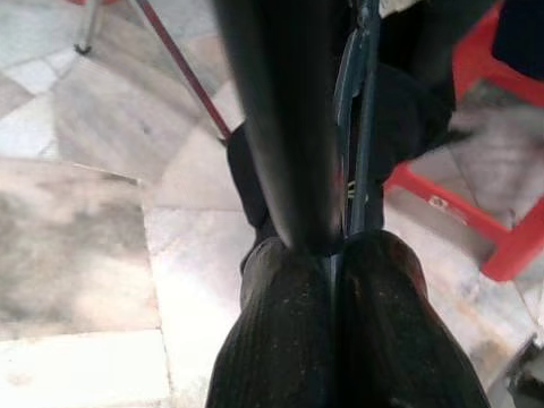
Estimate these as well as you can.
the spot at pixel (61, 35) depth value: 105.9 cm
the spot at pixel (456, 201) depth value: 77.8 cm
the spot at pixel (188, 122) depth value: 96.3 cm
the spot at pixel (1, 373) depth value: 73.9 cm
the spot at pixel (5, 362) depth value: 74.7 cm
